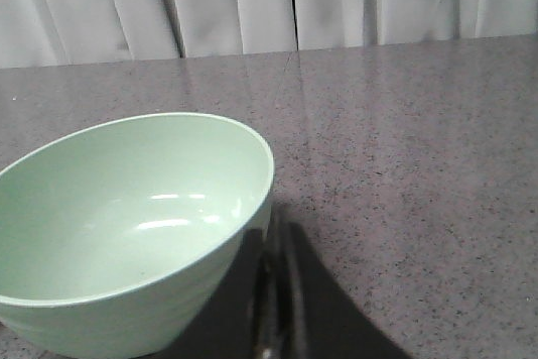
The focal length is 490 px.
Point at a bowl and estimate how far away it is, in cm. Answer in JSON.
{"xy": [98, 221], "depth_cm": 39.3}
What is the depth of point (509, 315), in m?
0.310
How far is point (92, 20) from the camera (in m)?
0.817
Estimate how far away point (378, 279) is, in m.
0.348
